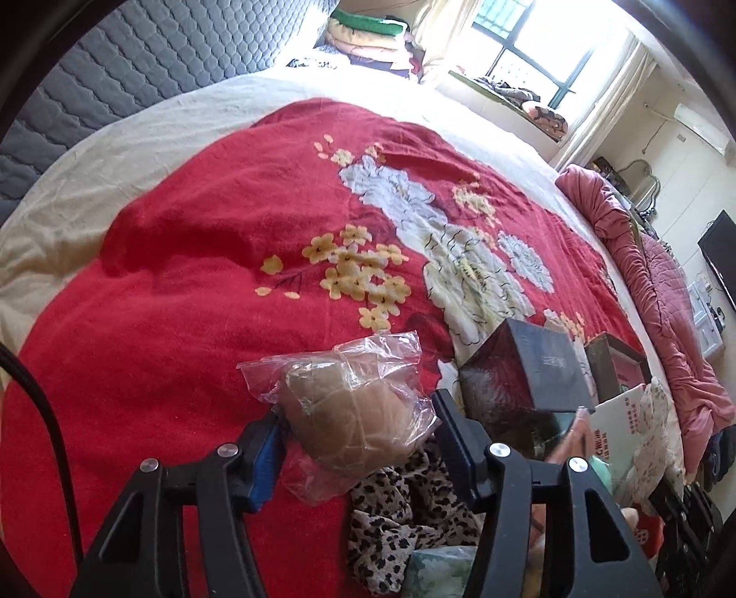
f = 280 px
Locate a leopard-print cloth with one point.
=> (410, 515)
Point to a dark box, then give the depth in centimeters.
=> (529, 377), 14.8 cm
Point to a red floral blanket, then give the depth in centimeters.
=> (193, 285), 16.6 cm
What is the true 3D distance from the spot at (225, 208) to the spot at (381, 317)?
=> 15.4 cm
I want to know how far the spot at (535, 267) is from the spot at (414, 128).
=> 33.8 cm
